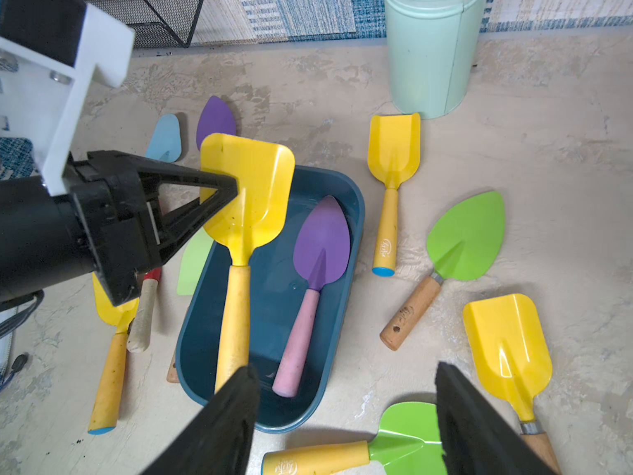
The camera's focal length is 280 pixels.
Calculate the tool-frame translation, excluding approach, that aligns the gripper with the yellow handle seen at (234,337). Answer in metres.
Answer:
left 0.086 metres; down 0.082 metres
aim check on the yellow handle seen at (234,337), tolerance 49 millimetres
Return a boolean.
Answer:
false
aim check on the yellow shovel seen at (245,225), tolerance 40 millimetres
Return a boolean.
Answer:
false
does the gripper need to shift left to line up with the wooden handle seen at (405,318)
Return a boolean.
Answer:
false
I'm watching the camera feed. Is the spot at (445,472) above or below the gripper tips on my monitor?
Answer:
below
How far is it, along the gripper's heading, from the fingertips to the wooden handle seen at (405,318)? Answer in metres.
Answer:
0.155 metres
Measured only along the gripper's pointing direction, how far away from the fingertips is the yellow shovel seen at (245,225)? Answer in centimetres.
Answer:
14.6 centimetres
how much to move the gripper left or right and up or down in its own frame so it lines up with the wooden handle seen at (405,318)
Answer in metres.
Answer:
right 0.061 metres; down 0.121 metres
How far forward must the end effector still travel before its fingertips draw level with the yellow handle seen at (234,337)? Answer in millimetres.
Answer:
94 millimetres
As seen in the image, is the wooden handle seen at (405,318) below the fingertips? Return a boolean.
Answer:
false
